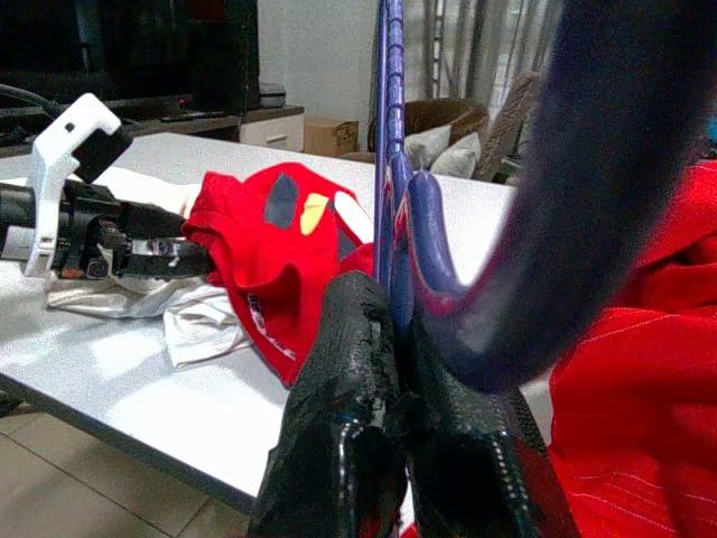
how far away is pixel (604, 309) from the camera in this shot
Measure in centimetres. Leave out the unit. Answer: 6.8
how far away is pixel (300, 198) from the camera in this shot
Measure in centimetres. Leave out the unit. Answer: 40.1
how far away is pixel (524, 371) from the camera in this shot
Measure in centimetres. Leave out the unit. Answer: 6.7
how far away is pixel (210, 187) from the camera in this shot
Measure in centimetres. Leave out the unit. Answer: 39.5
how far away is pixel (305, 216) from the camera in this shot
Measure in centimetres. Leave out the unit. Answer: 37.7
how far away is pixel (601, 481) from the camera in this shot
Measure in centimetres. Leave out the unit. Answer: 18.1
Estimate the true distance between pixel (300, 198) and pixel (142, 244). Measure in centimetres. Leave out the unit. Answer: 13.5
